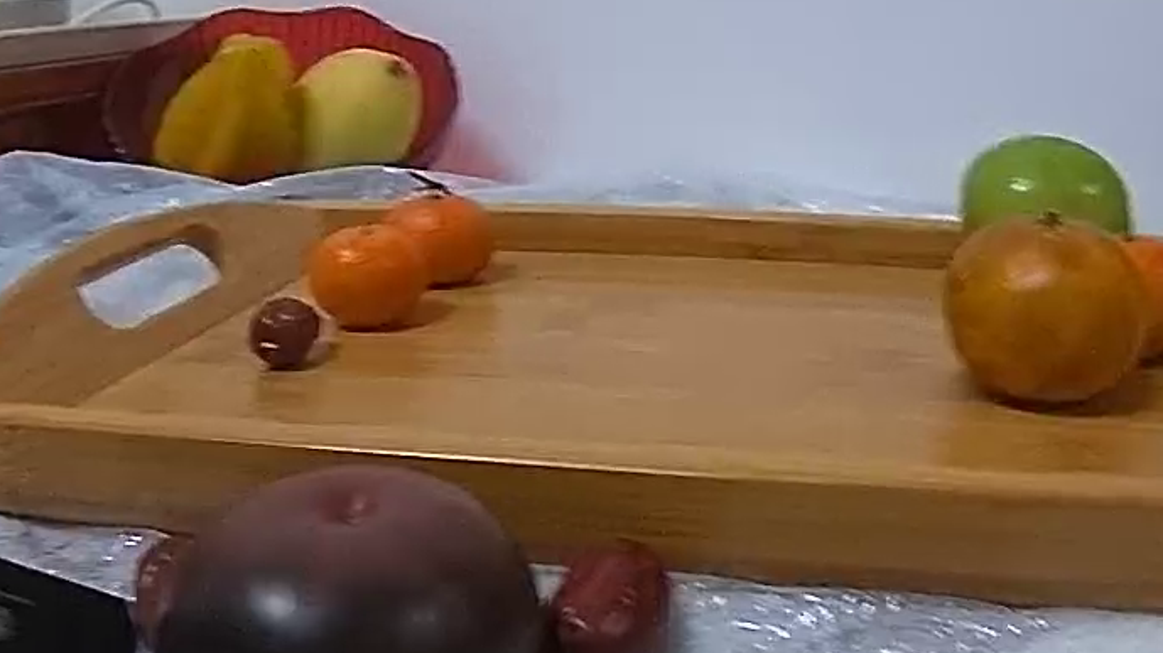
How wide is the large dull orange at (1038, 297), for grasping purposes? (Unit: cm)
5.3 cm.
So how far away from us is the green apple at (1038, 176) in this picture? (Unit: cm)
37.9 cm.
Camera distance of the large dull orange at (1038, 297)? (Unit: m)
0.299 m.
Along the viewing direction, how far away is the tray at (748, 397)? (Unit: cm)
32.6 cm.
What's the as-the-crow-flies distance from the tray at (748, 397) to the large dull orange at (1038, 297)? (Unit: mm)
79 mm.
